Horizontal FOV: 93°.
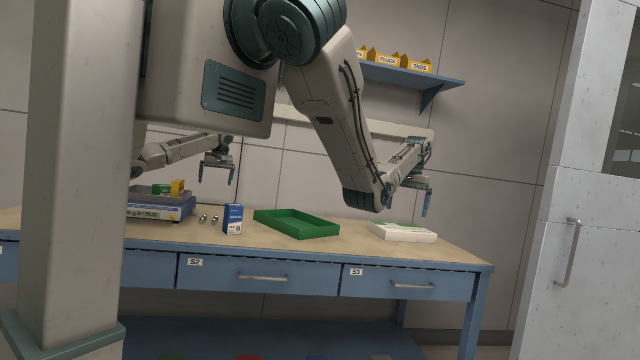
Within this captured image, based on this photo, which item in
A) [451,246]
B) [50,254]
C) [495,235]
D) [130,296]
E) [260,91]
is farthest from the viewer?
[495,235]

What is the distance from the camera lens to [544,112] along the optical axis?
2.134m

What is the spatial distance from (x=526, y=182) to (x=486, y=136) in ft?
1.553

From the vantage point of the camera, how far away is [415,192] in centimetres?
201.3

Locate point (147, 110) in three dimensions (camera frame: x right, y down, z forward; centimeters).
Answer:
(-26.0, -10.5, 45.9)

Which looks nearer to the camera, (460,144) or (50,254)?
(50,254)

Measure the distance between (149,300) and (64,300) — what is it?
5.239 ft

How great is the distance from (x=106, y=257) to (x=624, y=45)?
1.629 m

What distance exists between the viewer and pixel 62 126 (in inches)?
14.86

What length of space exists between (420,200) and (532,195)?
876mm

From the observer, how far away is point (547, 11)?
205.2 cm

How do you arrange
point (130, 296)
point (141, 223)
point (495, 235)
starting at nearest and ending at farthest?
point (141, 223) → point (130, 296) → point (495, 235)

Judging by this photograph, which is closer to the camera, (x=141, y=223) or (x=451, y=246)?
(x=141, y=223)

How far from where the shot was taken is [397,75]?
1.703 metres

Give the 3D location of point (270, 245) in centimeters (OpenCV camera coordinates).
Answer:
(-19.2, 25.4, 118.0)

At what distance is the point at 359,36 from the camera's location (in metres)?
1.830

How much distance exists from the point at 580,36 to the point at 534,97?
1.213m

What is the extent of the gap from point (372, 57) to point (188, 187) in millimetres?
1255

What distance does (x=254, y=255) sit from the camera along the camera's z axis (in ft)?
3.697

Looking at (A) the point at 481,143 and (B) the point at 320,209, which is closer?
(B) the point at 320,209

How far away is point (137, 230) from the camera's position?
3.729 feet

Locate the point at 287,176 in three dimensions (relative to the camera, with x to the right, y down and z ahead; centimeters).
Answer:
(-19.6, -2.1, 184.0)

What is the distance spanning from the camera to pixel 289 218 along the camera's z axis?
1.673m
